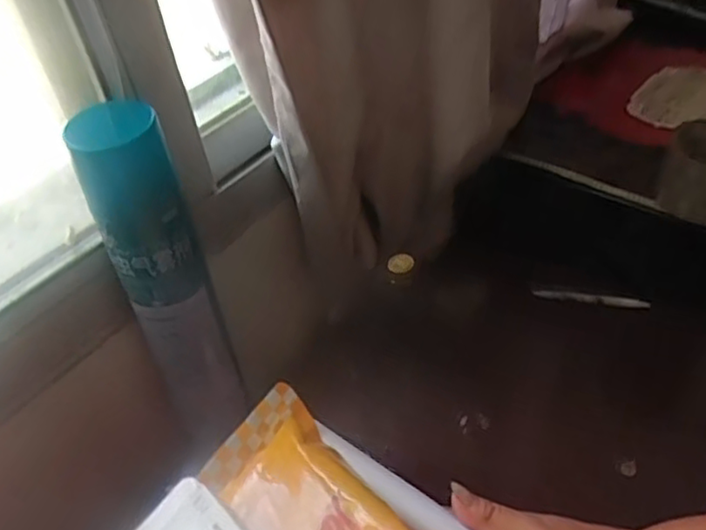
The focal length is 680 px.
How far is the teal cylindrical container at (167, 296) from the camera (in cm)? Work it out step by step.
Opposite edges: (96, 103), (218, 445)
Physical size ≈ 28.6 cm
Size in pixels = √((218 - 96)² + (445 - 103)²) = 363 px
Distance from the camera = focal length × physical size / size in pixels = 680 × 28.6 / 363 = 53.6 cm
